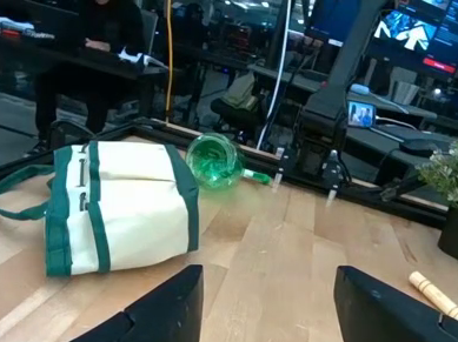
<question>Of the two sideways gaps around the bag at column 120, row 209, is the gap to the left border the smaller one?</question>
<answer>Yes</answer>
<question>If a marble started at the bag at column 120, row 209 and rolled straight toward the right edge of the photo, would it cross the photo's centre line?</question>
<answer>Yes</answer>
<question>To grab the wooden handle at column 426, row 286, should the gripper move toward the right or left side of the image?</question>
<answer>Right</answer>
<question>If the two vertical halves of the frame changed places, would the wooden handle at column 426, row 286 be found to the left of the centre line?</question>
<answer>Yes</answer>
